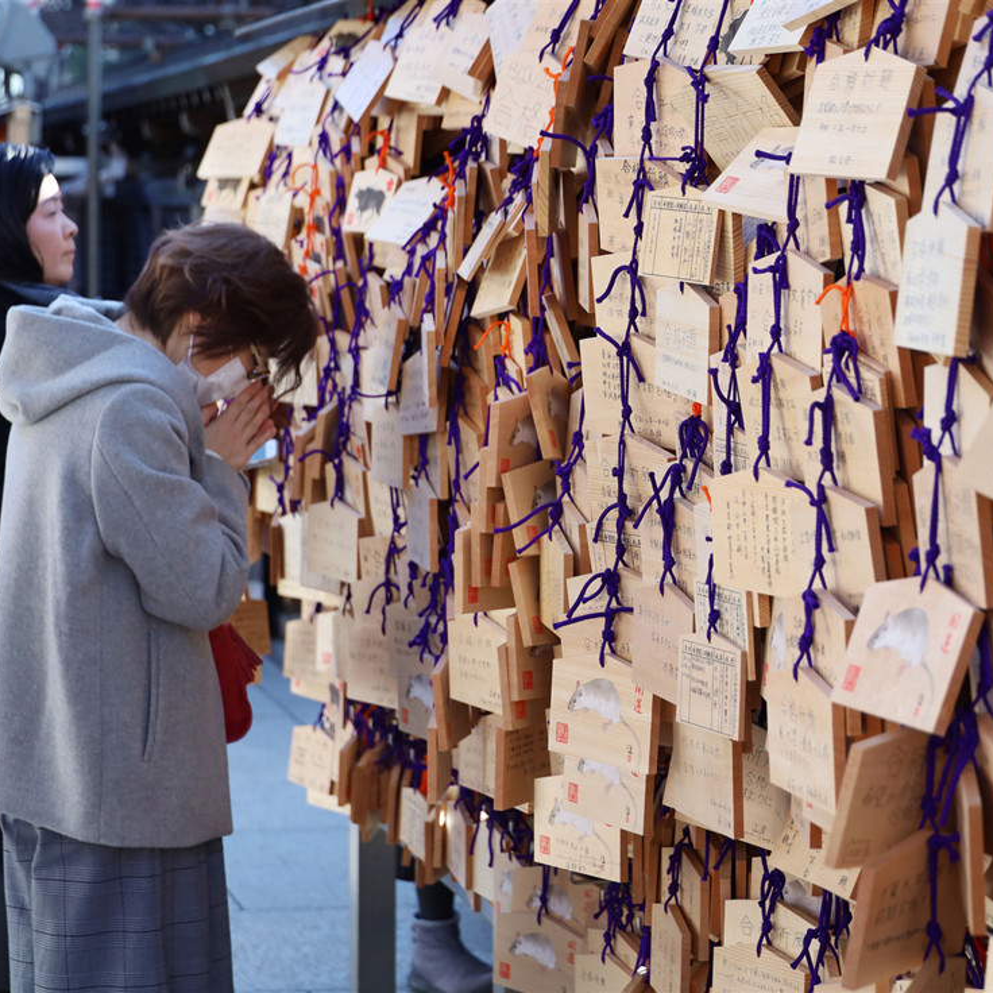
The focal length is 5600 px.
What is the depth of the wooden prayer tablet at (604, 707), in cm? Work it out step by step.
Endpoints: (611, 656), (611, 765)
Actual span ≈ 9.3 cm
Span in pixels = 765 − 656 = 109 px
Depth = focal length × actual span / span in pixels = 5600 × 9.3 / 109 = 477.8 cm
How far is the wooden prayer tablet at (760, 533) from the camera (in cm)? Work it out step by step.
Endpoints: (763, 469), (763, 593)
Actual span ≈ 9.9 cm
Span in pixels = 593 − 469 = 124 px
Depth = focal length × actual span / span in pixels = 5600 × 9.9 / 124 = 447.1 cm
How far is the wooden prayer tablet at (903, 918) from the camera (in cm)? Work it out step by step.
Endpoints: (914, 833), (913, 969)
Actual span ≈ 10.6 cm
Span in pixels = √((914 − 913)² + (969 − 833)²) = 136 px
Depth = focal length × actual span / span in pixels = 5600 × 10.6 / 136 = 436.5 cm
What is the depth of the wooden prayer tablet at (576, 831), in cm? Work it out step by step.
Endpoints: (562, 776), (562, 869)
Actual span ≈ 8.0 cm
Span in pixels = 869 − 776 = 93 px
Depth = focal length × actual span / span in pixels = 5600 × 8.0 / 93 = 481.7 cm
